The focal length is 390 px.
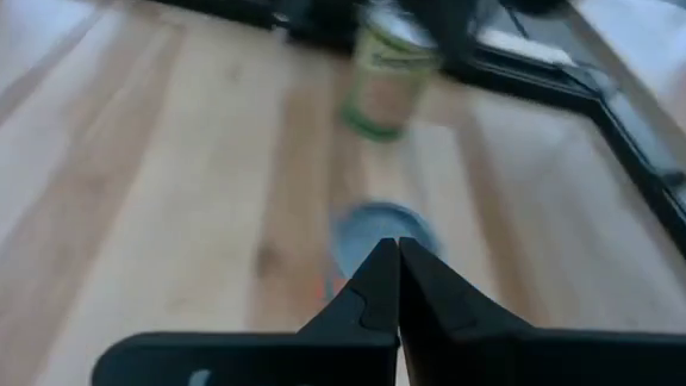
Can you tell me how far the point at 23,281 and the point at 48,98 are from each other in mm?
141

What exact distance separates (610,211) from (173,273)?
15.08 inches

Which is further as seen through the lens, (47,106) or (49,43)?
(49,43)

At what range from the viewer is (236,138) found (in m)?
0.295

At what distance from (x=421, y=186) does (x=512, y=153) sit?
127mm

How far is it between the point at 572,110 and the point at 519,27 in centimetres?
14.7

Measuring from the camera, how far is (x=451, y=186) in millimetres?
324

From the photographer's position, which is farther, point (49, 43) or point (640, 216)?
point (640, 216)

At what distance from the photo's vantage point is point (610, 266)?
31.4 cm

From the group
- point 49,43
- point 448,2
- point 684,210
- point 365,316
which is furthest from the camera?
point 684,210

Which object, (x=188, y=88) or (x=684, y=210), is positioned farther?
(x=684, y=210)

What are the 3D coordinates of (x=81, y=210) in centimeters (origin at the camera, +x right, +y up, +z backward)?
(-15.3, -1.0, -22.9)

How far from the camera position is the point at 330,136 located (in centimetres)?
32.3

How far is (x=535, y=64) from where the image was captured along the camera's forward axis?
46.3 centimetres

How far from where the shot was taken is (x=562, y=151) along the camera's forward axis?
40.3 centimetres

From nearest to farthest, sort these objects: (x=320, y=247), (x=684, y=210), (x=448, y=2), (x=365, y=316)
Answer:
(x=365, y=316) < (x=448, y=2) < (x=320, y=247) < (x=684, y=210)

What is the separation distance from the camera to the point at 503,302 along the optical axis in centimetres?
26.4

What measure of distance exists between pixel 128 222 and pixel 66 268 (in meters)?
0.038

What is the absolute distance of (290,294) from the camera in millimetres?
230

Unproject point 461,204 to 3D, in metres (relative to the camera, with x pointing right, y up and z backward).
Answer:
(0.098, -0.009, -0.314)

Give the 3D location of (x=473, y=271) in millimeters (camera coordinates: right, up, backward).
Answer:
(94, -56, -275)

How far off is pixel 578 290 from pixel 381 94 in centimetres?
21.9

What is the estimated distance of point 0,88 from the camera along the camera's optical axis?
269 mm
